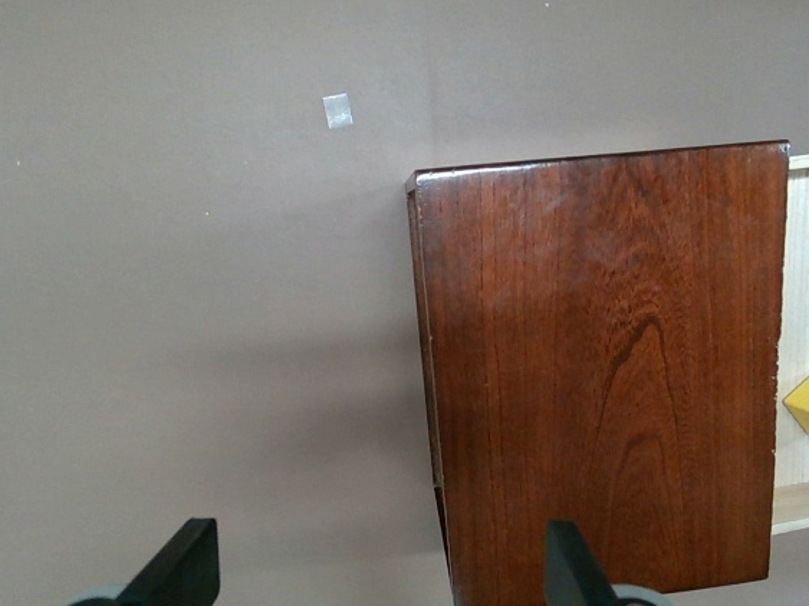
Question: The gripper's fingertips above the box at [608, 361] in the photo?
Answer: no

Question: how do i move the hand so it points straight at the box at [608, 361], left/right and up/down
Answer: right 146 mm, then up 15 mm

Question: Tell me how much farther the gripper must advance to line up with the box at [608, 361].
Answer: 235 mm

